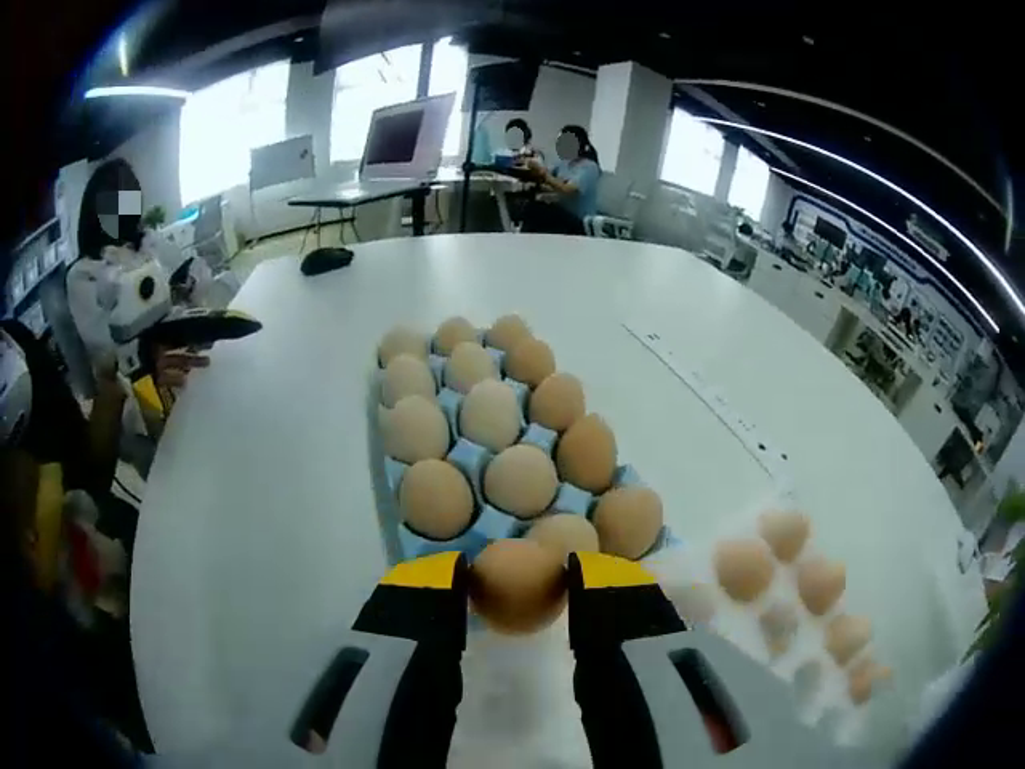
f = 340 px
<question>How far does the camera sit from the brown egg @ (585, 449) (inches)? Reply in plain English.</question>
<answer>Somewhere near 7.8 in.</answer>
<question>the brown egg @ (585, 449) broader than 2 in
(Y/N)</question>
<answer>N</answer>
